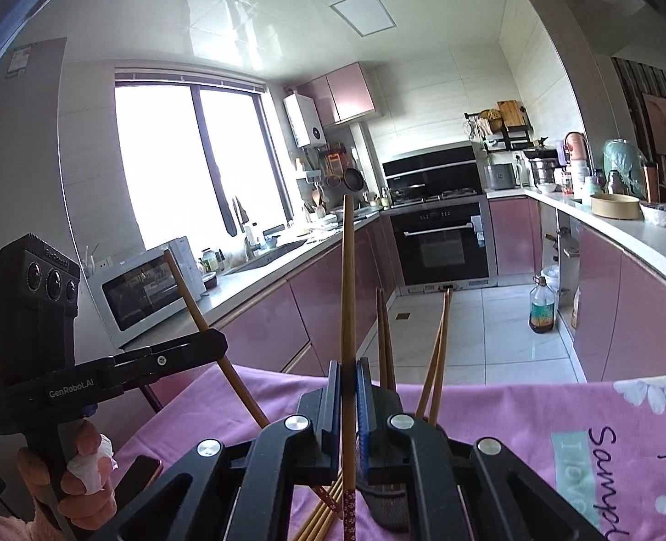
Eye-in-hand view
The distance between the camera and the holder at (388, 510) comes out to 0.16 m.
The distance between the camera and the oil bottle at (542, 308) comes out to 1.32 m.
The distance between the camera and the surface at (405, 180) comes out to 2.55 m.
The distance between the camera and the surface at (489, 345) comes out to 1.46 m.
The distance between the camera and the surface at (330, 136) comes out to 2.76 m.
The distance between the camera and the microwave at (147, 289) comes out to 0.78 m.
